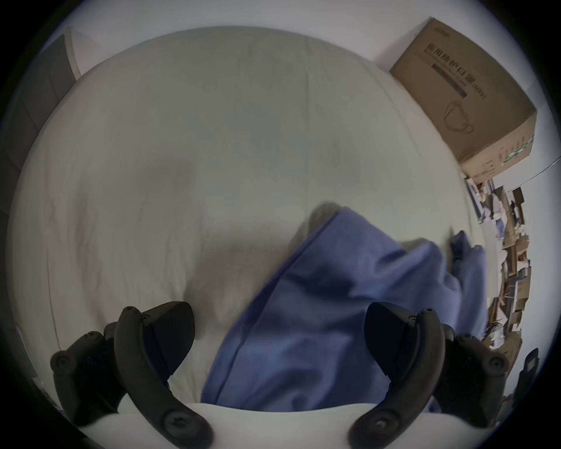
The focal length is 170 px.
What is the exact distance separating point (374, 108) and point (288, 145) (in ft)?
0.65

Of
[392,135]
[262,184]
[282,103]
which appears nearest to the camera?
[262,184]

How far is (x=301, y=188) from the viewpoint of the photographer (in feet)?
0.38

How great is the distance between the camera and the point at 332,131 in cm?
13.9

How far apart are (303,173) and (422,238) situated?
0.15 m

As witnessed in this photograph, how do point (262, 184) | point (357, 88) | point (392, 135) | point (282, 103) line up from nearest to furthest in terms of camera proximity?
point (262, 184)
point (282, 103)
point (392, 135)
point (357, 88)

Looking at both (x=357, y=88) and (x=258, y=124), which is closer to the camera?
(x=258, y=124)

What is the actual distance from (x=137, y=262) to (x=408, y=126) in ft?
1.39

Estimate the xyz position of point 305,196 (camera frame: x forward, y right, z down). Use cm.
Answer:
(11.6, 1.7, -2.0)

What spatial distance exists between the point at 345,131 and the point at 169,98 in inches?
7.56

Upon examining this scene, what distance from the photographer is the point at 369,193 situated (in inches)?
5.00

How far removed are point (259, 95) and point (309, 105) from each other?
0.05 meters

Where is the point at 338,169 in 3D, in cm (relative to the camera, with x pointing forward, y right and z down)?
(12.5, 4.7, -4.6)

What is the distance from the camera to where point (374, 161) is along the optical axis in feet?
0.47

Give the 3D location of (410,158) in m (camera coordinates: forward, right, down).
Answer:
(0.174, 0.181, -0.093)

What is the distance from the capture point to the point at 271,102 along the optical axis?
132mm

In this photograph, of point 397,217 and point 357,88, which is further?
point 357,88

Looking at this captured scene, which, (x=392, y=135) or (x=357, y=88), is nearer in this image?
(x=392, y=135)

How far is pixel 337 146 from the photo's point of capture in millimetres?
133

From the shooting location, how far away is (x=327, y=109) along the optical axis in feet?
0.49

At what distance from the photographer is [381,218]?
12.3 centimetres

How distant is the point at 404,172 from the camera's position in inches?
6.13

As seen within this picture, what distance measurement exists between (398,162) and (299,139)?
0.430 feet
